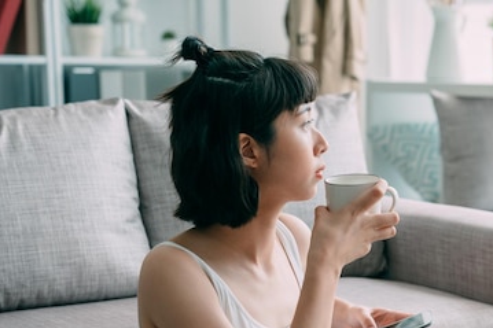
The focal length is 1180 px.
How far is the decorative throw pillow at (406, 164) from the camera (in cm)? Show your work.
Edge pixels: (407, 122), (407, 198)
Actual size ≈ 28.0 cm
Size in pixels = 198 - 122 = 76 px
Depth = focal length · actual size / size in pixels = 1180 · 28.0 / 76 = 434.7 cm
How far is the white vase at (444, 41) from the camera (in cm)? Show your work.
Edge pixels: (441, 0), (441, 82)
Actual size ≈ 29.6 cm
Size in pixels = 82 - 0 = 82 px
Depth = focal length · actual size / size in pixels = 1180 · 29.6 / 82 = 426.0 cm
